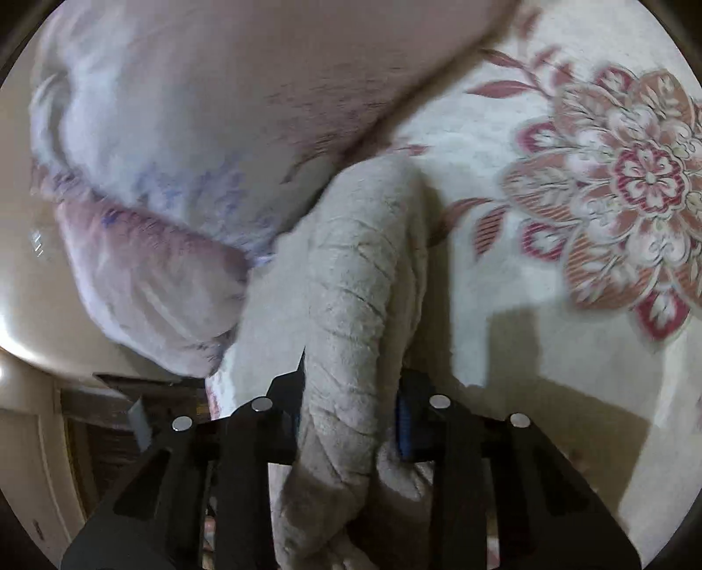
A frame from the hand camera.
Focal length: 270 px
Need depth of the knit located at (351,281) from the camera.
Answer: Close to 88 mm.
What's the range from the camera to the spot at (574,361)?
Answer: It's about 73 mm away.
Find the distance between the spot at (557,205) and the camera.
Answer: Looks like 87 mm.
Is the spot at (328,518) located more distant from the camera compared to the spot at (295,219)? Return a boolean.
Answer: false
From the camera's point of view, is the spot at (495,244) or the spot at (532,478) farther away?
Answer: Probably the spot at (495,244).
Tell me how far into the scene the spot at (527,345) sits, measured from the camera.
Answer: That's 91 mm.
